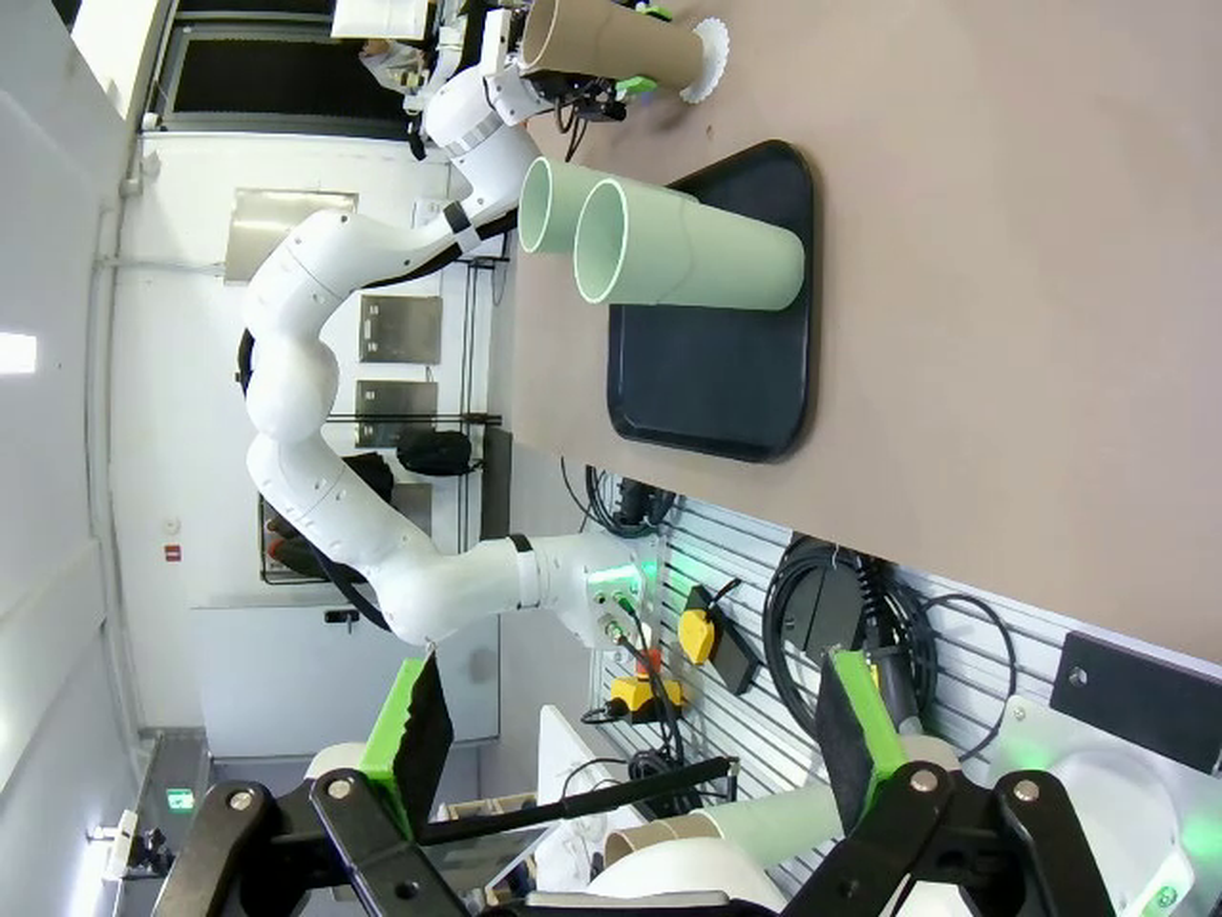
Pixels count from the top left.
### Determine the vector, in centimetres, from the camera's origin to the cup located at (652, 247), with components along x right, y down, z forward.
(2.5, -14.7, 42.6)

